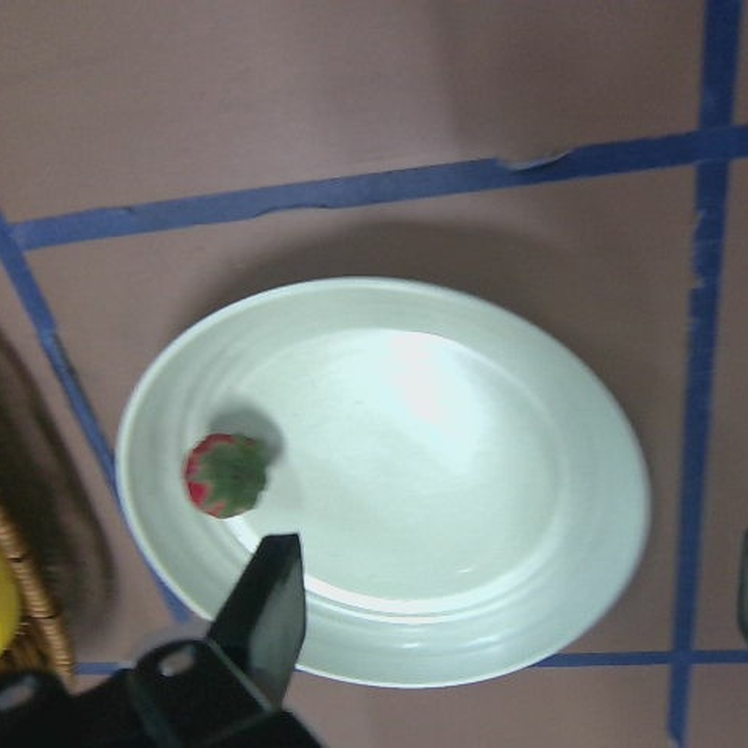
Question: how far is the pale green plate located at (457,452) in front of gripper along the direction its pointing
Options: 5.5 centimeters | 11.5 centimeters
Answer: 11.5 centimeters

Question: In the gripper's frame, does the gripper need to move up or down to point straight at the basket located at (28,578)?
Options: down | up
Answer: down

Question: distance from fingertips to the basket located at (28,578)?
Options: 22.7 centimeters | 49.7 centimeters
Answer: 22.7 centimeters

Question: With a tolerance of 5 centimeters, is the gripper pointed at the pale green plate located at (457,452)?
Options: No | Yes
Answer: Yes

